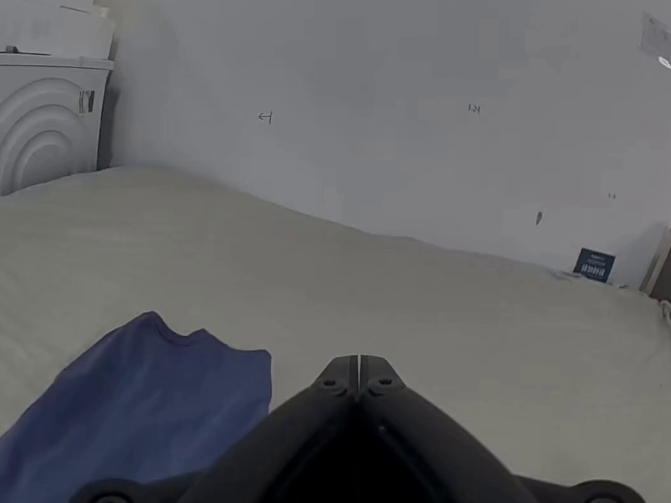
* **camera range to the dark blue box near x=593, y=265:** 115.9 cm
